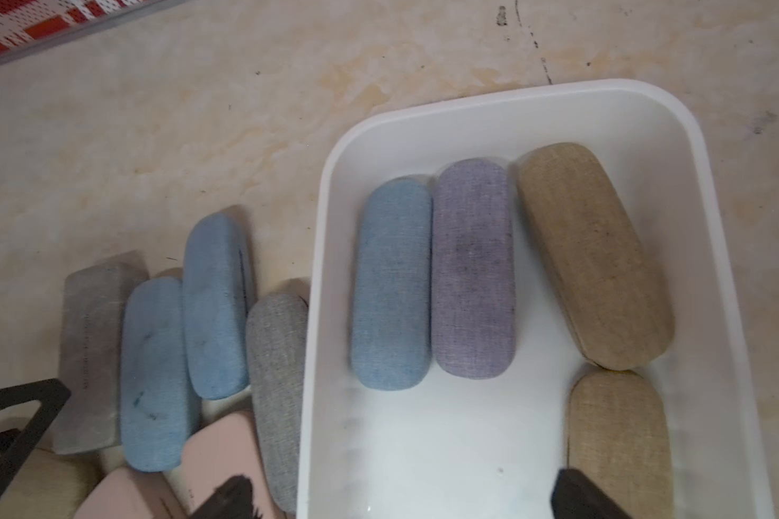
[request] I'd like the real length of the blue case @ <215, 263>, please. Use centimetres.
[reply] About 16.3 cm
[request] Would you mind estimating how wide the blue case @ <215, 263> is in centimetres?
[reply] About 6.1 cm
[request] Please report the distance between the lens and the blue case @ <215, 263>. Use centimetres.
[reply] About 32.7 cm
